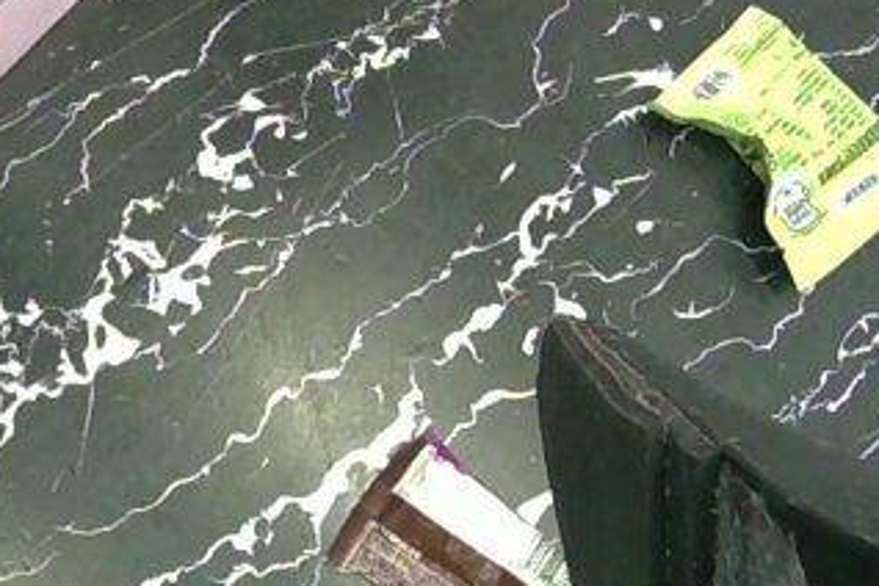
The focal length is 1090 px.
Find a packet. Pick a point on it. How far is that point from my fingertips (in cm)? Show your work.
Where the fingertips would meet: pixel (263, 337), depth ~ 14.9 cm
Packet: pixel (838, 175), depth ~ 43.0 cm
Forward = object depth - fingertip depth = 43.0 - 14.9 = 28.1 cm
Right of the fingertips ~ 21.3 cm
Down from the fingertips ~ -3.2 cm
Distance = sqrt(forward**2 + right**2 + down**2) = sqrt(28.1**2 + 21.3**2 + (-3.2)**2) = 35.4 cm
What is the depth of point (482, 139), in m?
0.447
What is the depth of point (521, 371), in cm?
42.3
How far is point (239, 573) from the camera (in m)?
0.398
